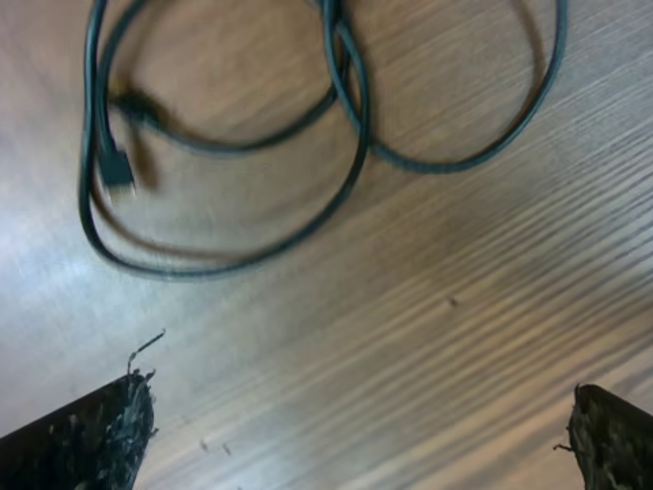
<question>Range to the spot at pixel column 621, row 312?</question>
<answer>0.255 metres</answer>
<question>How much distance separates the camera from the spot at pixel column 70, row 44?</question>
<answer>0.248 metres</answer>
<question>Say the depth of the spot at pixel column 547, row 76.</question>
<answer>0.240 metres</answer>
<question>What's the depth of the spot at pixel column 223, row 229 in this frame?</question>
<answer>0.257 metres</answer>
<question>What's the straight distance from the spot at pixel column 178, row 193 over to the spot at pixel column 546, row 227?</question>
<answer>0.213 metres</answer>
